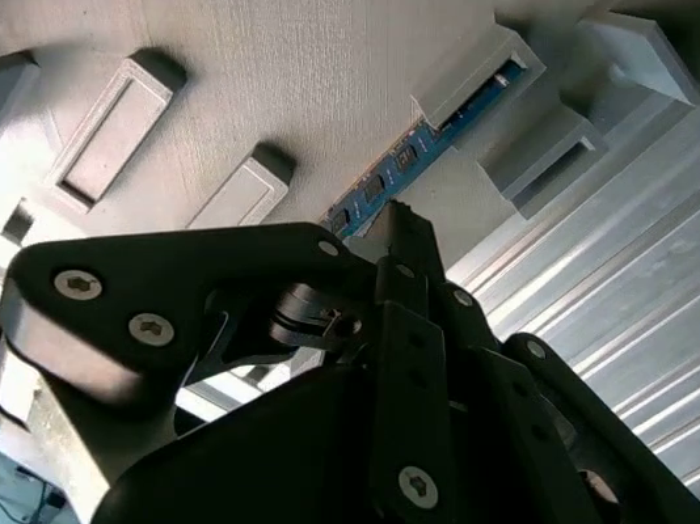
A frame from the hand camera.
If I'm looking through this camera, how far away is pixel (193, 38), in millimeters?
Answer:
168mm.
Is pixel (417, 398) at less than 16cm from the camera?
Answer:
Yes.
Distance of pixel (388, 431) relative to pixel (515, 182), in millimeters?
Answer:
118mm.
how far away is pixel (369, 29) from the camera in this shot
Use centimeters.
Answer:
16.8cm.
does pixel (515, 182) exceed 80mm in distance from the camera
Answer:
Yes.
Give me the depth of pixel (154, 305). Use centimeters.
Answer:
8.4cm.
